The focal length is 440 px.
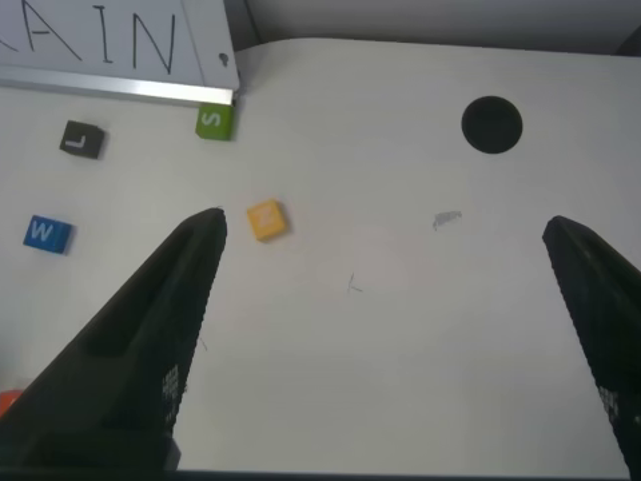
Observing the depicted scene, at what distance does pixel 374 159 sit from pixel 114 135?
0.258 m

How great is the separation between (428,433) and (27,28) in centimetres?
50.7

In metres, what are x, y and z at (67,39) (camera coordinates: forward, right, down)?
(0.407, -0.228, -0.182)

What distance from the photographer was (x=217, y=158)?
42.9 cm

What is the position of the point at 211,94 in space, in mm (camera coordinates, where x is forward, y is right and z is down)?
(423, -103, -140)

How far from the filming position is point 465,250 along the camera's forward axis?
1.298ft

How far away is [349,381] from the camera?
15.23 inches

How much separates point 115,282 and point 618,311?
1.378 ft

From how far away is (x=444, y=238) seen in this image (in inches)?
15.71

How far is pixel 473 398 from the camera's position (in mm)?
375

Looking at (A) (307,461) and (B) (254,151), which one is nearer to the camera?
(A) (307,461)

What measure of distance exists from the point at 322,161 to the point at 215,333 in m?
0.189

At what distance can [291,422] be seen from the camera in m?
0.386

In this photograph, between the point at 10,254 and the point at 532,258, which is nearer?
the point at 532,258

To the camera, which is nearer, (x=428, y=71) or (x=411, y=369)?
(x=411, y=369)

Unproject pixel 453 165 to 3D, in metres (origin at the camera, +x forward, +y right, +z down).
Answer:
(0.408, 0.128, -0.072)

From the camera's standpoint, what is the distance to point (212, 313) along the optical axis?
0.407m

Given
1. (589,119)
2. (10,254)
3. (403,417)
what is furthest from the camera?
(10,254)

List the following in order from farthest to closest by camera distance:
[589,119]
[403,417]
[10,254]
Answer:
[10,254] > [589,119] > [403,417]

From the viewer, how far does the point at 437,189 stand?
0.406 meters

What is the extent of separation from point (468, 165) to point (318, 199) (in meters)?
0.147

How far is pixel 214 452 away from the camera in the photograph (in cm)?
38.7

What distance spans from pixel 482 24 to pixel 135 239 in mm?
407
